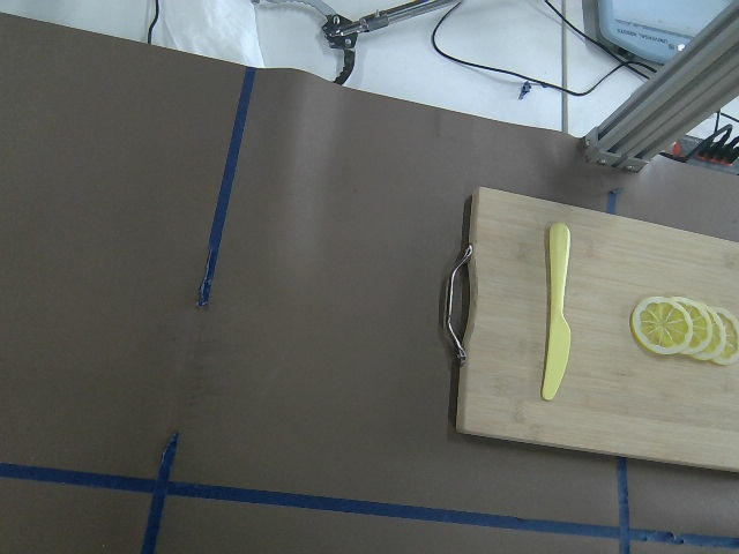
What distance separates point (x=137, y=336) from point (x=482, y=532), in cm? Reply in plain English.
Roughly 33.5 centimetres.
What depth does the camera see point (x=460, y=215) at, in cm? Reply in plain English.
54.5 centimetres from the camera.
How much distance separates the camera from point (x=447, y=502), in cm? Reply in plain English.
Looks like 46.0 centimetres.
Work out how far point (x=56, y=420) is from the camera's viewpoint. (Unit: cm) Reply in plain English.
That's 41.9 centimetres.
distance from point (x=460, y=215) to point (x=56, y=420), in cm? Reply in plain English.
40.0 centimetres or so.
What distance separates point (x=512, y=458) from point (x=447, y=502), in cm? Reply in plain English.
Close to 7.2 centimetres.
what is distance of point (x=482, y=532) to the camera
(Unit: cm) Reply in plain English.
Approximately 45.8 centimetres.
